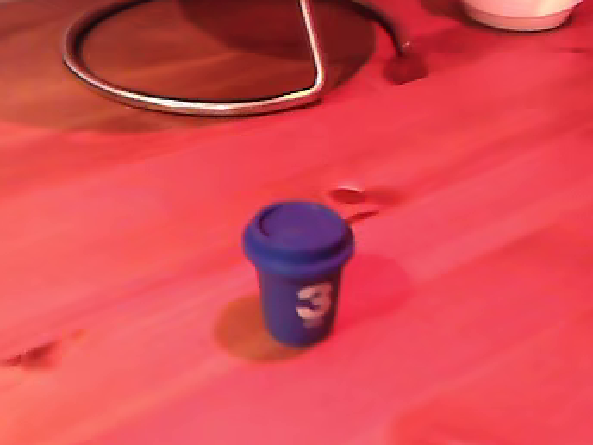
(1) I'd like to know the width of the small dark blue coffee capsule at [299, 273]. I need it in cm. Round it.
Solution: The small dark blue coffee capsule at [299, 273]: about 3 centimetres.
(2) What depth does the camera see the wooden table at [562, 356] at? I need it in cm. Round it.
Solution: Roughly 26 centimetres.
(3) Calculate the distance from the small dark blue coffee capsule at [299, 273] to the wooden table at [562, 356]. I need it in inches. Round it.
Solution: Just about 4 inches.
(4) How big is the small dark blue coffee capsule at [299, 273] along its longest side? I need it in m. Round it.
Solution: It's about 0.05 metres long.
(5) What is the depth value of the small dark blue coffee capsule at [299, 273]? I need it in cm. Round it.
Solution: Close to 24 centimetres.
